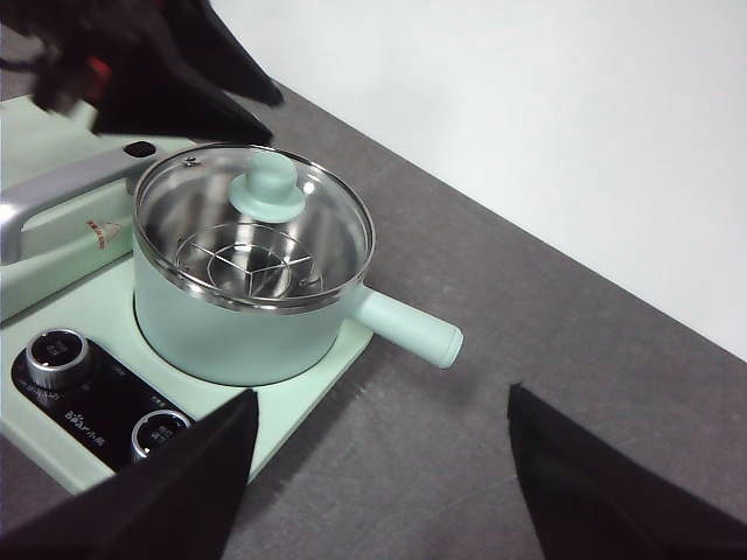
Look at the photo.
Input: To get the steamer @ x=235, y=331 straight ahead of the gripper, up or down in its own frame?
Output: down
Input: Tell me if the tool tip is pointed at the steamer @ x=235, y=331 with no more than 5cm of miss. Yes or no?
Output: no
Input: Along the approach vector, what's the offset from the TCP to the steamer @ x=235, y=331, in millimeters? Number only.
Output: 181
